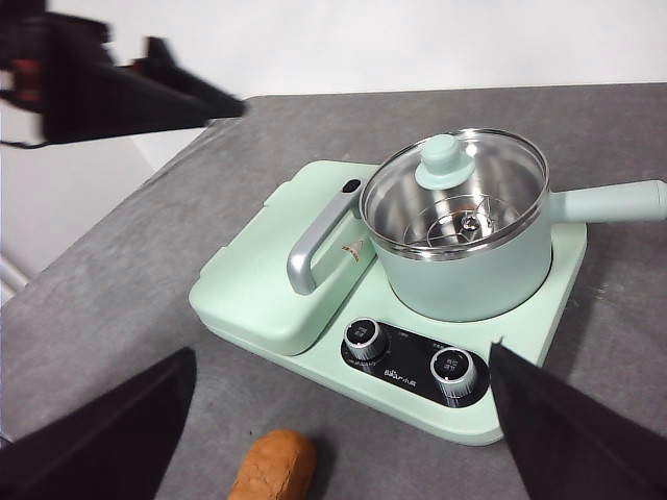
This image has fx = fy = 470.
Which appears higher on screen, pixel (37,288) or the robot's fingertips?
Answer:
pixel (37,288)
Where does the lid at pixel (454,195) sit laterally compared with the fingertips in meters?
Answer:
right 0.092
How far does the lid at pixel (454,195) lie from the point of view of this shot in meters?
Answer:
0.382
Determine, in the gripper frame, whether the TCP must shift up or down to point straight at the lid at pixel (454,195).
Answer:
down
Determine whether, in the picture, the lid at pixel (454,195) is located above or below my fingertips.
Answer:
above
